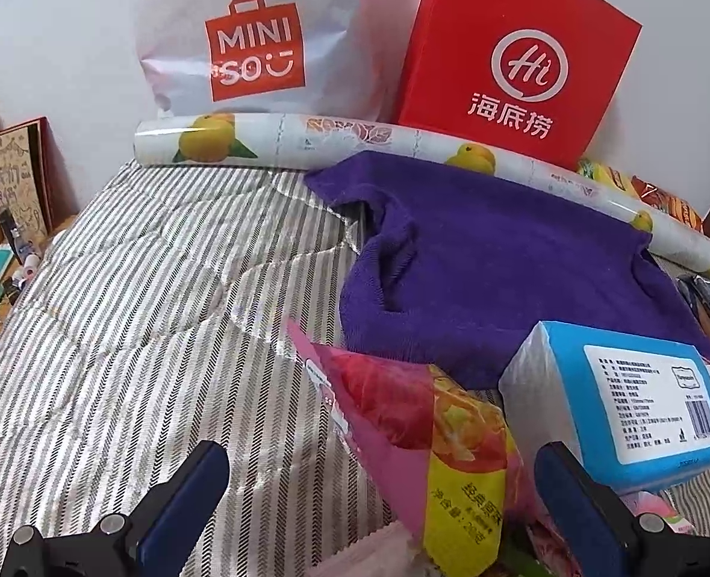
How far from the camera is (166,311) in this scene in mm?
211

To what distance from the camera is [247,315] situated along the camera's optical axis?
0.719 feet

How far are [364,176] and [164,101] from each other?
0.234 metres

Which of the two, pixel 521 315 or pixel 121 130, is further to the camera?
pixel 121 130

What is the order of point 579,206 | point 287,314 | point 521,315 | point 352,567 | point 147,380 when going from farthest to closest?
point 579,206
point 521,315
point 287,314
point 147,380
point 352,567

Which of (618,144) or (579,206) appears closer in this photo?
(579,206)

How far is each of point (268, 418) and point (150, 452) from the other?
65 mm

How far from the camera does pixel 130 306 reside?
0.686 ft

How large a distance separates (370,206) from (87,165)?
1.803 ft

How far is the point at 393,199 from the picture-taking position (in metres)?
0.282

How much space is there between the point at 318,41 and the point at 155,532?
355mm

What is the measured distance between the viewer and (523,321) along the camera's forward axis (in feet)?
0.803

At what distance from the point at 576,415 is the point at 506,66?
1.129ft

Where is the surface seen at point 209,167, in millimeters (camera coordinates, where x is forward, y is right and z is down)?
(339, -146, -125)

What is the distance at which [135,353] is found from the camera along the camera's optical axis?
18.7cm

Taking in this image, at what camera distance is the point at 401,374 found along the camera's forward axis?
0.127 m

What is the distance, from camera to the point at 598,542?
0.055 metres

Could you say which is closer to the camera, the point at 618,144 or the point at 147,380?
the point at 147,380

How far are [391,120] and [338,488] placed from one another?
1.289 ft

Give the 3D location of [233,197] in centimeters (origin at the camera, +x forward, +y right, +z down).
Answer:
(30.6, -10.6, -8.1)

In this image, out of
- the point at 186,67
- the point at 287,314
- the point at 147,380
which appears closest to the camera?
the point at 147,380

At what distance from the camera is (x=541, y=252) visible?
316mm

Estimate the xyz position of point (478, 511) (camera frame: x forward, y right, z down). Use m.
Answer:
(0.092, 0.037, 0.066)
